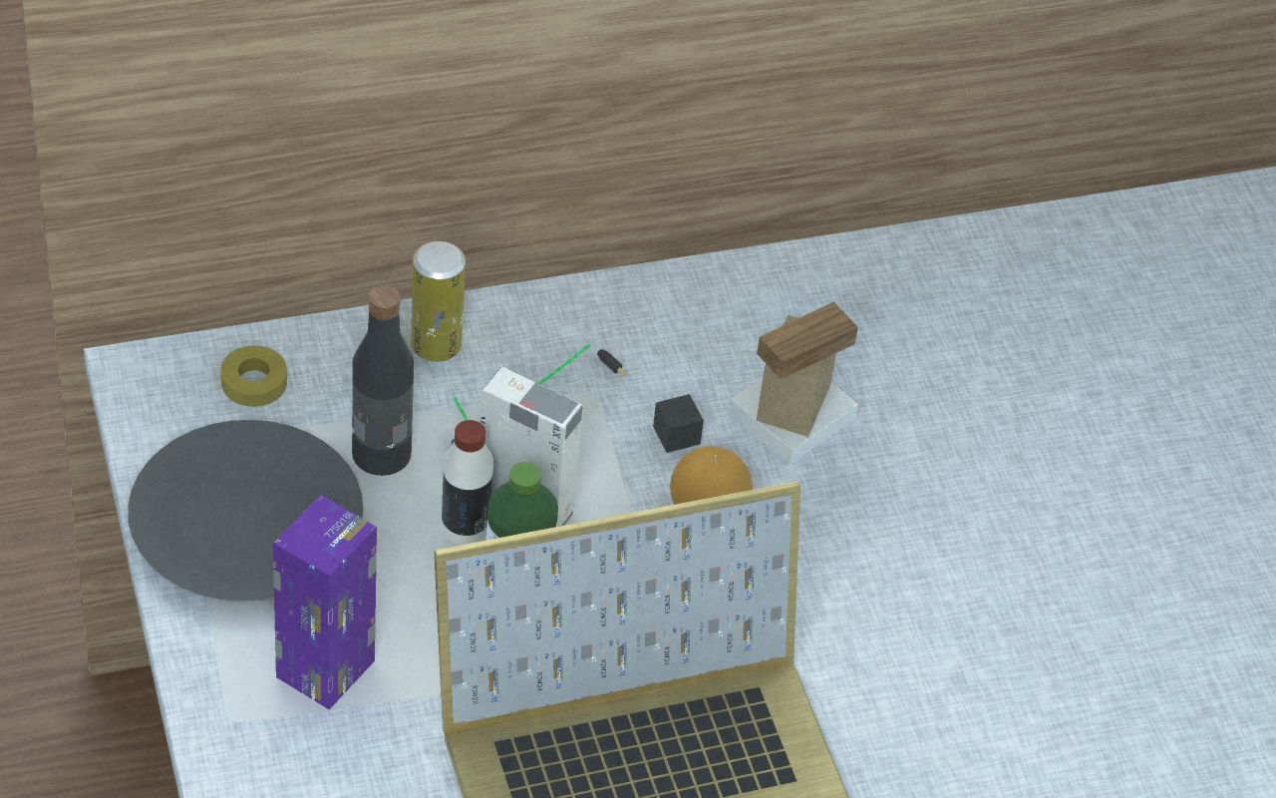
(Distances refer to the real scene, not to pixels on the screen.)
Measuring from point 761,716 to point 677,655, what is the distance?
9.9cm

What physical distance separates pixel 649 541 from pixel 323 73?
0.741 metres

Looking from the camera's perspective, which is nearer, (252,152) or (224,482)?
(224,482)

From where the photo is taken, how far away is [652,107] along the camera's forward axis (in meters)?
3.453

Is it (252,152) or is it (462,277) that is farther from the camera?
(252,152)

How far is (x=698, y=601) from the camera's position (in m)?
2.888

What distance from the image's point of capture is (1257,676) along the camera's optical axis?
3.013 m

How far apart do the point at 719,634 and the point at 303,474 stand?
46.8 centimetres

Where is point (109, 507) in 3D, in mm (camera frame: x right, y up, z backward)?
(-637, -130, -3709)

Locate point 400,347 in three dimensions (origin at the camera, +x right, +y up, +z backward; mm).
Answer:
(-231, 50, -2988)

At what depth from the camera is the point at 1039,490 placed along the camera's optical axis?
3152 millimetres

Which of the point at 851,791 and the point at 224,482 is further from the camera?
the point at 224,482

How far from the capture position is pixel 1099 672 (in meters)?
3.002

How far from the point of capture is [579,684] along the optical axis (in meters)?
2.900

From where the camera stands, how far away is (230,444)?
3096mm

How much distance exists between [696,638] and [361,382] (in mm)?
417

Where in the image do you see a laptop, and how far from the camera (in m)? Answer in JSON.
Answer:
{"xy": [632, 657], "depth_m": 2.902}

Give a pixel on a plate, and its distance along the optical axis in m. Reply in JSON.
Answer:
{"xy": [231, 503], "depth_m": 3.057}

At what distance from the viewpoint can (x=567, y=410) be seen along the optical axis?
2953mm
